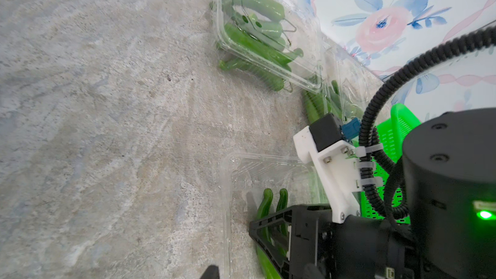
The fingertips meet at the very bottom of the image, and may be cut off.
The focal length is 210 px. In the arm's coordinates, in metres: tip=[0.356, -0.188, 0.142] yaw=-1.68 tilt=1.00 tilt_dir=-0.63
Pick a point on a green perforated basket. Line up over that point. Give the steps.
Green perforated basket: at (393, 133)
Spot straight below the gripper: (177, 253)
Error right in the image: about 0.324 m
Error up in the image: about 0.174 m
Image right, in the arm's axes = (cos(yaw), sin(yaw)) = (cos(-1.68), sin(-1.68)) = (-0.109, -0.994)
Image up, in the arm's axes = (-sin(yaw), cos(yaw)) = (0.994, -0.109)
Move = error right * image right + error up * image up = 0.324 * (-0.109, -0.994) + 0.174 * (0.994, -0.109) = (0.138, -0.341) m
Goal = tip + move = (0.356, -0.188) + (0.138, -0.341) = (0.494, -0.529) m
Length of the move = sqrt(0.138^2 + (-0.341)^2) = 0.368 m
Lined up already (within 0.02 m)? 0.368 >= 0.02, so no
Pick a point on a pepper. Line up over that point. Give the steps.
Pepper: at (249, 0)
Spot straight below the gripper: (177, 253)
Error right in the image: about 0.040 m
Error up in the image: about 0.292 m
Image right, in the arm's axes = (cos(yaw), sin(yaw)) = (cos(-1.68), sin(-1.68)) = (-0.109, -0.994)
Image up, in the arm's axes = (-sin(yaw), cos(yaw)) = (0.994, -0.109)
Move = error right * image right + error up * image up = 0.040 * (-0.109, -0.994) + 0.292 * (0.994, -0.109) = (0.286, -0.072) m
Goal = tip + move = (0.356, -0.188) + (0.286, -0.072) = (0.642, -0.260) m
Length of the move = sqrt(0.286^2 + (-0.072)^2) = 0.295 m
Lined up already (within 0.02 m)? 0.295 >= 0.02, so no
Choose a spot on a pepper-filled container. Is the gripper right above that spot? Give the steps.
Pepper-filled container: at (268, 29)
Spot straight below the gripper: (177, 253)
Error right in the image: about 0.071 m
Error up in the image: about 0.263 m
Image right, in the arm's axes = (cos(yaw), sin(yaw)) = (cos(-1.68), sin(-1.68)) = (-0.109, -0.994)
Image up, in the arm's axes = (-sin(yaw), cos(yaw)) = (0.994, -0.109)
Move = error right * image right + error up * image up = 0.071 * (-0.109, -0.994) + 0.263 * (0.994, -0.109) = (0.254, -0.099) m
Goal = tip + move = (0.356, -0.188) + (0.254, -0.099) = (0.610, -0.287) m
Length of the move = sqrt(0.254^2 + (-0.099)^2) = 0.273 m
Lined up (within 0.02 m)? 0.273 >= 0.02, so no
